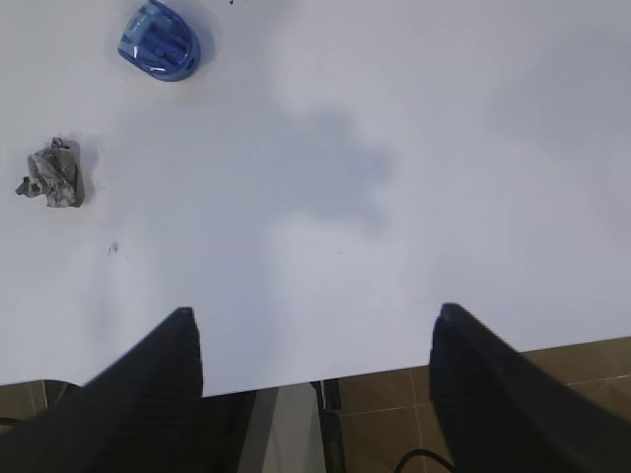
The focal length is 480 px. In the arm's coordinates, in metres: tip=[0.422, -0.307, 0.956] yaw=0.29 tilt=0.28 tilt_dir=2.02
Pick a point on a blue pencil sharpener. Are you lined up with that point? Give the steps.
Blue pencil sharpener: pixel (159, 41)
Spot straight below the gripper: (320, 218)
Gap right in the picture ~ -0.088 m
Gap up in the picture ~ 0.098 m
Picture right, in the arm's axes = (cos(yaw), sin(yaw)) = (cos(0.29), sin(0.29)) = (0.958, 0.286)
Picture up, in the arm's axes = (-sin(yaw), cos(yaw)) = (-0.286, 0.958)
Move = gap right * picture right + gap up * picture up = -0.088 * (0.958, 0.286) + 0.098 * (-0.286, 0.958) = (-0.112, 0.069) m
Target = tip + move = (0.422, -0.307) + (-0.112, 0.069) = (0.310, -0.238) m
Distance to move = sqrt((-0.112)**2 + 0.069**2) = 0.132 m
Lined up (within 0.02 m)? 0.132 >= 0.02, so no
